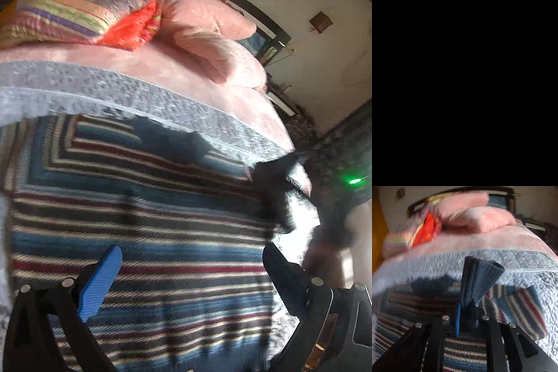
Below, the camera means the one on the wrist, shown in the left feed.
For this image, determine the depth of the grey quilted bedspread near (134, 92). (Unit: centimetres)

Approx. 39.8 cm.

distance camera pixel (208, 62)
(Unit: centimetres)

Approx. 61.6 cm.

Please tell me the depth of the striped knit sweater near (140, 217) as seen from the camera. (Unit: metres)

Approx. 0.266 m.

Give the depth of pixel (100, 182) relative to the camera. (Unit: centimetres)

Approx. 25.5 cm.

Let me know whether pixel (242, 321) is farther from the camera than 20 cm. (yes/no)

Yes.

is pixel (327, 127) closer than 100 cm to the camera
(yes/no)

No.

